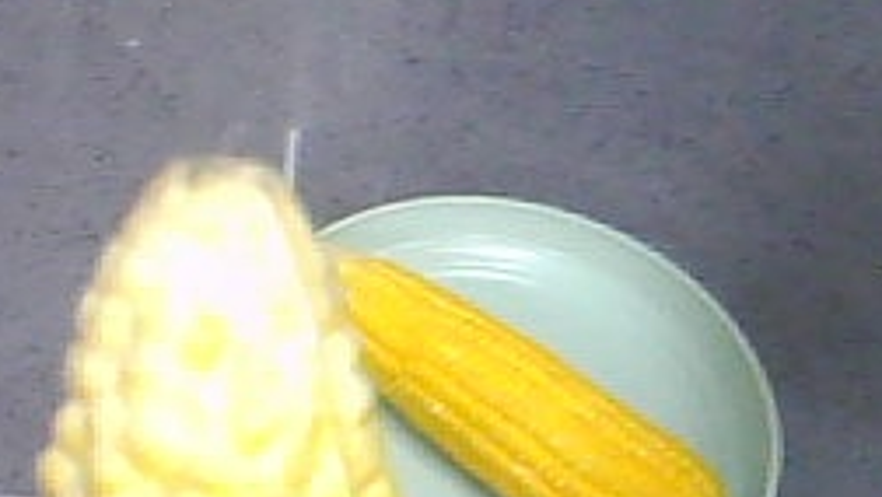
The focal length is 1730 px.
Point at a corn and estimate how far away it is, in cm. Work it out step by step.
Position in the image: (579, 463)
Endpoints: (474, 474), (556, 356)
Span in the image = sqrt((556 - 474)^2 + (474 - 356)^2) = 144 px
Physical span: about 4.9 cm
Depth = focal length * physical span / span in the image = 1730 * 4.9 / 144 = 58.9 cm
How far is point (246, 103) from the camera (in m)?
0.739
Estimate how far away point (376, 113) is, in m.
0.739
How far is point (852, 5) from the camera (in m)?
0.795
